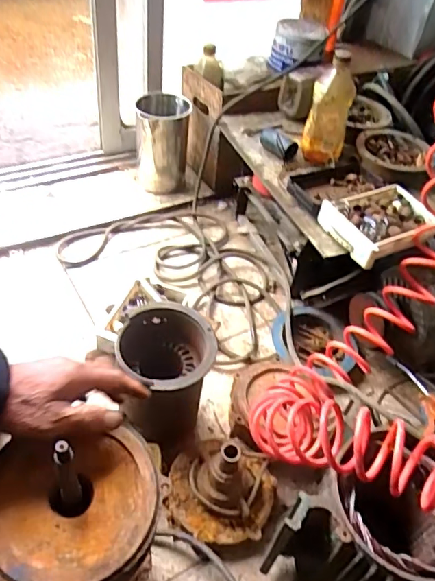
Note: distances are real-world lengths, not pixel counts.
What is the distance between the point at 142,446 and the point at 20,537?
12.2 cm

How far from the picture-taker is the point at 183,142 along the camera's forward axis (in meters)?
1.326

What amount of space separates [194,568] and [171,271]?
0.573 m

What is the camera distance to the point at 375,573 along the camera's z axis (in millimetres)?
535

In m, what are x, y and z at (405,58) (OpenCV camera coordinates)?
(0.498, -0.613, 1.325)

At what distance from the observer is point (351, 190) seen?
963 mm

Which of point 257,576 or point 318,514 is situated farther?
point 257,576

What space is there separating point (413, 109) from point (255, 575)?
46.60 inches

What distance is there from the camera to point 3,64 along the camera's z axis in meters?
1.428

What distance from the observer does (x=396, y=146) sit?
102.7cm

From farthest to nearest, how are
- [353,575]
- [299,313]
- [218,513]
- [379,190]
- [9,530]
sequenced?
[299,313] > [379,190] > [218,513] > [353,575] > [9,530]

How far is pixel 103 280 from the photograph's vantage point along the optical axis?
106.1 centimetres

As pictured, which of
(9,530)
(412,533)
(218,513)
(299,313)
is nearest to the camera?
(9,530)

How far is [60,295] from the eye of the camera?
3.515ft

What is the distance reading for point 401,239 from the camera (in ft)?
2.725

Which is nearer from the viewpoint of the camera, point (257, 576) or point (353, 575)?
point (353, 575)

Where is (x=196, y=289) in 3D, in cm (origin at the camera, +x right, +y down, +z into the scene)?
(-4.4, -0.4, 105.6)

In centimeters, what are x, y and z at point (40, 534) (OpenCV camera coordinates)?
(-14.5, 20.0, 41.5)

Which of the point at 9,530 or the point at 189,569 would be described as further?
the point at 189,569

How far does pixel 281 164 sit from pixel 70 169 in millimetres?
572

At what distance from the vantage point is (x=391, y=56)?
133.7 cm

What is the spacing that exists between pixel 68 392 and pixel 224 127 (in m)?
0.821

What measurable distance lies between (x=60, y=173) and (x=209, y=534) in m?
0.918
